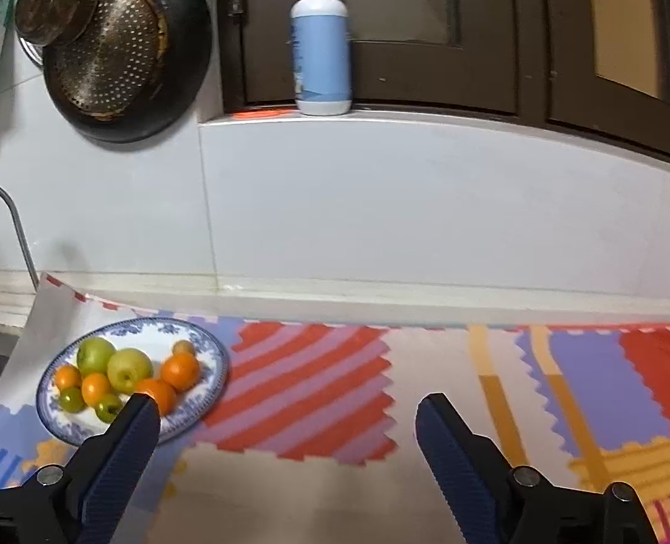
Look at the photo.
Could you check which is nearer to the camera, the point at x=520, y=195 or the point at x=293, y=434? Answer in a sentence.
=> The point at x=293, y=434 is closer to the camera.
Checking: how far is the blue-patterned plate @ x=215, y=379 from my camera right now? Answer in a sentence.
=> The depth is 36.3 centimetres.
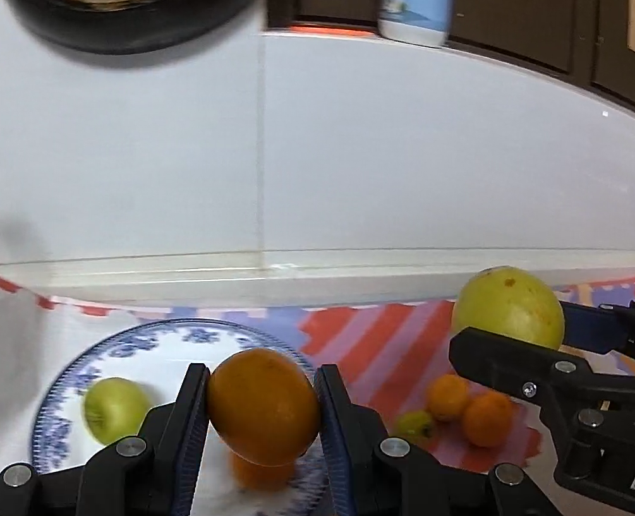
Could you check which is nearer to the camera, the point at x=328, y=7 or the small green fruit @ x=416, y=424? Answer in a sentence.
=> The small green fruit @ x=416, y=424 is closer to the camera.
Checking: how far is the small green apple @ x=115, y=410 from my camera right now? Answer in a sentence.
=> The depth is 20.7 centimetres.
